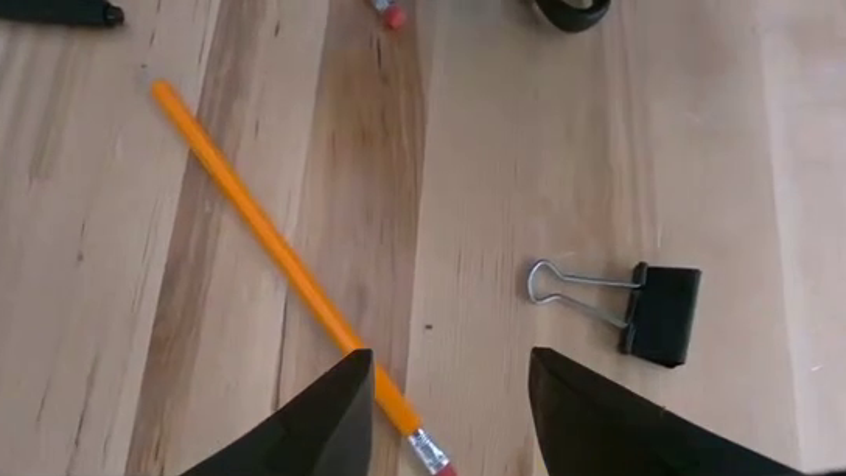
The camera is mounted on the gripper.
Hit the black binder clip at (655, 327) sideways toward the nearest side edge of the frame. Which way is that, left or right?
Right.
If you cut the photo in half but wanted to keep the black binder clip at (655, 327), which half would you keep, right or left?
Right.
